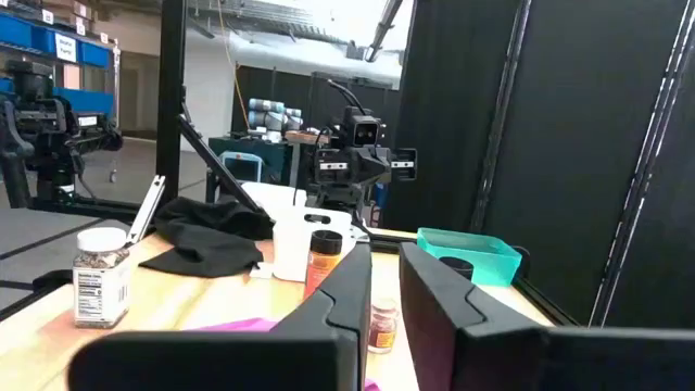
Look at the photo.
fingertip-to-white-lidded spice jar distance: 0.394 m
